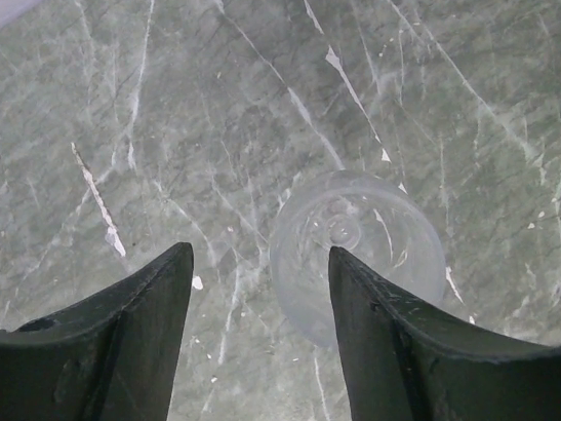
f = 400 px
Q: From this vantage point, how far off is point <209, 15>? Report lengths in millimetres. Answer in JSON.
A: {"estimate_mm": 310}
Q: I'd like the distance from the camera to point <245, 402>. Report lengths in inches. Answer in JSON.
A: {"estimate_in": 13.0}
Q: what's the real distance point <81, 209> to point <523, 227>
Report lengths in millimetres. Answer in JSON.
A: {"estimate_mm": 349}
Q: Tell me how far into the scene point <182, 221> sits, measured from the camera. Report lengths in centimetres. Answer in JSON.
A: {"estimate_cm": 32.4}
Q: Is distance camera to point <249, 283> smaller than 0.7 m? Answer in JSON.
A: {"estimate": true}
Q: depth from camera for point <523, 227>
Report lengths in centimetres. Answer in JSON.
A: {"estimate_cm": 30.0}
